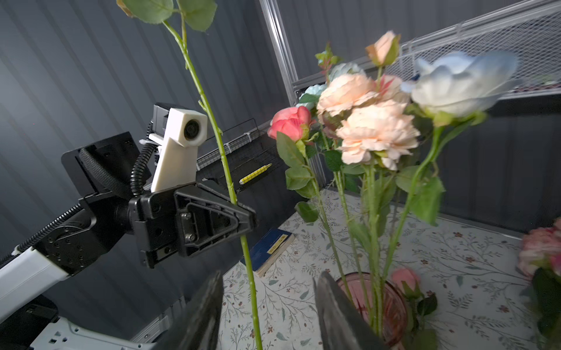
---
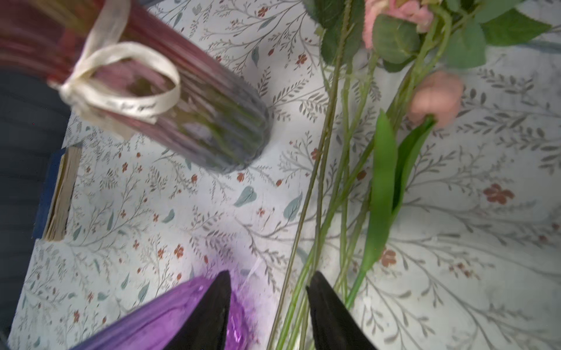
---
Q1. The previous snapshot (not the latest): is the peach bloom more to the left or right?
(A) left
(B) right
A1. (B)

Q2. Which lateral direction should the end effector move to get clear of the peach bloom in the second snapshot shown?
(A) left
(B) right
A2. (A)

